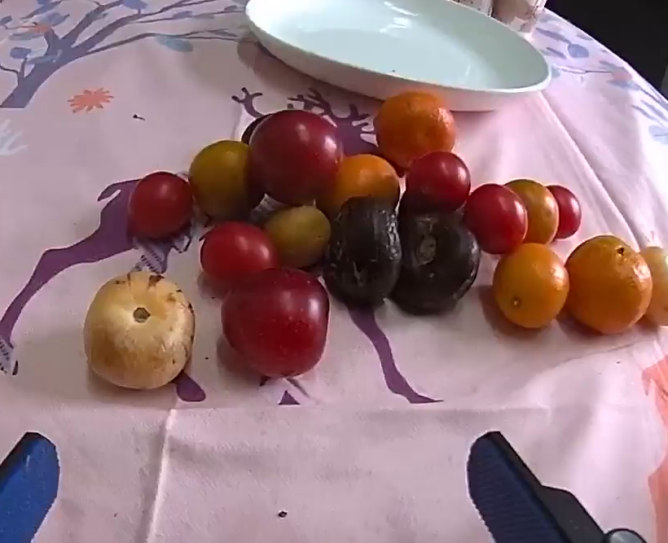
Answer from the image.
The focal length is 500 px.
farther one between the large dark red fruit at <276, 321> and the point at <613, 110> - The point at <613, 110>
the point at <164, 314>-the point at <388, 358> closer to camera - The point at <164, 314>
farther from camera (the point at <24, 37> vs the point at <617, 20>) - The point at <617, 20>
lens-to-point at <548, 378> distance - 19.5 centimetres
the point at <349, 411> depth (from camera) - 17.3 centimetres
